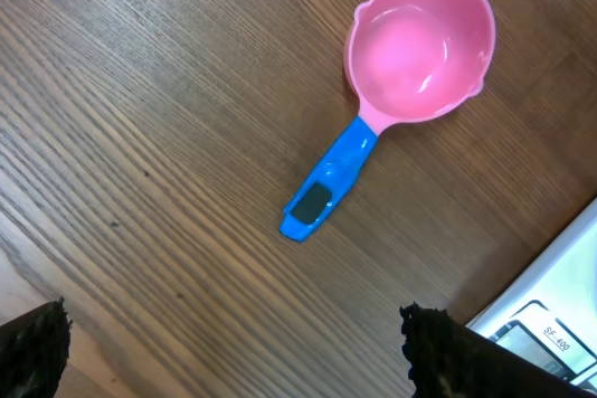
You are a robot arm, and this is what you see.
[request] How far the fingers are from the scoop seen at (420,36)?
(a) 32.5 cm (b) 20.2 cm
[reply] b
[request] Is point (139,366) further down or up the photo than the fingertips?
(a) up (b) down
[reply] b
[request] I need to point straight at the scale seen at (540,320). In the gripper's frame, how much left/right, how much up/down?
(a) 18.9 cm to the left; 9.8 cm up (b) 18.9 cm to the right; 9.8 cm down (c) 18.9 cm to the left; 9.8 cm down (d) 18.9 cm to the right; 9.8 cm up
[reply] b
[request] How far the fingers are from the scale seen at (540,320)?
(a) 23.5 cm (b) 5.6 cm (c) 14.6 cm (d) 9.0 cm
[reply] a
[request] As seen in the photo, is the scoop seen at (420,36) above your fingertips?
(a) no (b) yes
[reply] b
